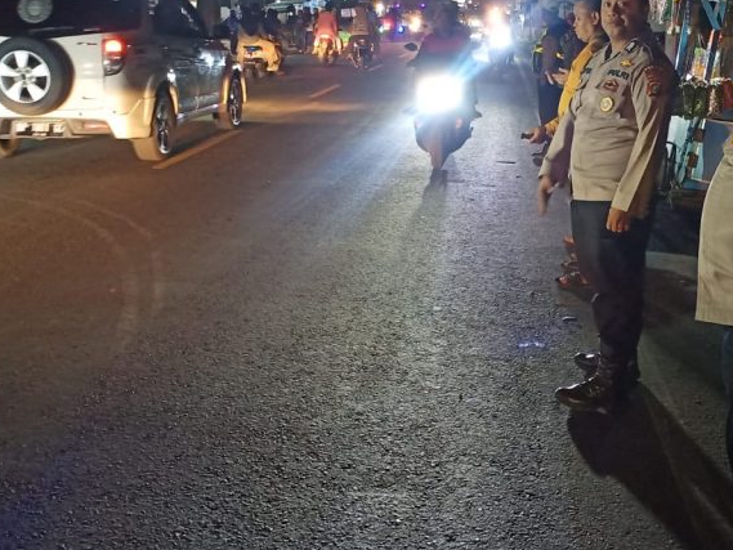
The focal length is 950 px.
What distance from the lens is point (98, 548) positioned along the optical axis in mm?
3367

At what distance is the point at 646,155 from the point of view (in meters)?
3.85

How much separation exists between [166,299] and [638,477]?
3.30 meters

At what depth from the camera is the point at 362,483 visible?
3768 millimetres

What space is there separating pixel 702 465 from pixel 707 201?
1.60 m

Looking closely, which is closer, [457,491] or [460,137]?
[457,491]

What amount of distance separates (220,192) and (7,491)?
5.68 metres

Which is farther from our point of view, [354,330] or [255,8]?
[255,8]

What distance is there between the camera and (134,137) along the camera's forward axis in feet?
33.9

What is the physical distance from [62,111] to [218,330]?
5.45 m

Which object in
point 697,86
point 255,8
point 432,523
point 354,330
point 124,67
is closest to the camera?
point 432,523

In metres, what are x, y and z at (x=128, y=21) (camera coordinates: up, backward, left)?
(2.72, -10.37, 2.53)

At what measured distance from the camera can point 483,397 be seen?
456 cm

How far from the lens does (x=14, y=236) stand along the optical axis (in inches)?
294

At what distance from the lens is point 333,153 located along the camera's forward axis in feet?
38.4

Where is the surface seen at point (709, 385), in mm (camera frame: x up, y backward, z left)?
(-566, -4666, -1736)

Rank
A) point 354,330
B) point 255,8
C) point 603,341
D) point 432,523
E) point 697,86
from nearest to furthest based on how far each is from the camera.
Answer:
point 432,523
point 603,341
point 354,330
point 697,86
point 255,8

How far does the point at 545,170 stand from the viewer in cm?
471

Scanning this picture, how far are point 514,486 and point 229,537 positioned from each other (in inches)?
43.2

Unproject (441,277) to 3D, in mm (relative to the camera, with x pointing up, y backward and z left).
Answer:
(-17, -6527, -520)

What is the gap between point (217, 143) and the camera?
40.8 ft

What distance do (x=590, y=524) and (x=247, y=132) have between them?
10.9 m

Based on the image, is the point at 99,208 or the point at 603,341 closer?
the point at 603,341
